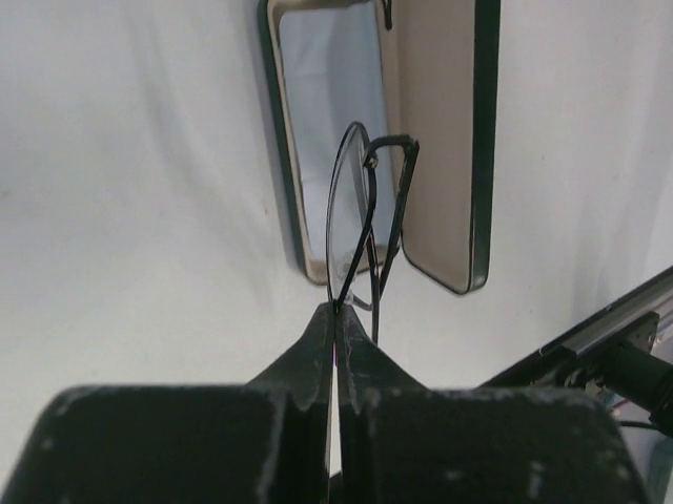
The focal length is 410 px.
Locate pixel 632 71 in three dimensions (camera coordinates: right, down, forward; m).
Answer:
(0.260, -0.163, 0.362)

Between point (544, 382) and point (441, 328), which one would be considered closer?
point (441, 328)

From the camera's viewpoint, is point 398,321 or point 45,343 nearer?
point 45,343

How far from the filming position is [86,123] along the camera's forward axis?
17.9 centimetres

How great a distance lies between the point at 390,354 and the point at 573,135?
0.798 ft

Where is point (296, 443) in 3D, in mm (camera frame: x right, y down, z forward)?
(-5, 20, 44)

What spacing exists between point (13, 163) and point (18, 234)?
0.031 m

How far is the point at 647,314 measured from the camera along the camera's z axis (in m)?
0.531

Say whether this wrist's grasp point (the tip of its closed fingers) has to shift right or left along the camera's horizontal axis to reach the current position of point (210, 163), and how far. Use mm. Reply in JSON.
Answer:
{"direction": "left", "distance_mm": 65}

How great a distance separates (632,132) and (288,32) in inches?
14.18

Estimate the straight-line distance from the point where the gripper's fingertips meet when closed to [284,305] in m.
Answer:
0.116

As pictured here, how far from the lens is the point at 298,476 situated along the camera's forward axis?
49 mm

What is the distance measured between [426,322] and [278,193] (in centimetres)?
16.9

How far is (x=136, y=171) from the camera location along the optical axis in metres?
0.195

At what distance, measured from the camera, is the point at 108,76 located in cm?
17.8

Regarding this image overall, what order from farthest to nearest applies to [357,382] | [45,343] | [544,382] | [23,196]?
[544,382], [45,343], [23,196], [357,382]

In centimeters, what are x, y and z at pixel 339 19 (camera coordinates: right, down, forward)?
(-0.1, -12.6, 21.8)

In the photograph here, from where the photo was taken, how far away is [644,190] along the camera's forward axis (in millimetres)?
440

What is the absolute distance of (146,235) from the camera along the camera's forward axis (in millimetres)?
206

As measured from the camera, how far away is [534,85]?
0.308m

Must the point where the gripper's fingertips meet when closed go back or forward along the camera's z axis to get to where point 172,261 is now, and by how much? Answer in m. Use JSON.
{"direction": "forward", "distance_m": 0.068}

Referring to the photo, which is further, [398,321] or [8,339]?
[398,321]

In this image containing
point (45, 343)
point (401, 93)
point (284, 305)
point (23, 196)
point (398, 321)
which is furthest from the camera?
point (398, 321)

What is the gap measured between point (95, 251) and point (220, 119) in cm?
8.9

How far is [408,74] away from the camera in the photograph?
219 millimetres

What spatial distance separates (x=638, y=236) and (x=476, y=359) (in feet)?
0.858

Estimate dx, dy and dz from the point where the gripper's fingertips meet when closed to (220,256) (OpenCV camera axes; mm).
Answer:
(-65, -17, 80)
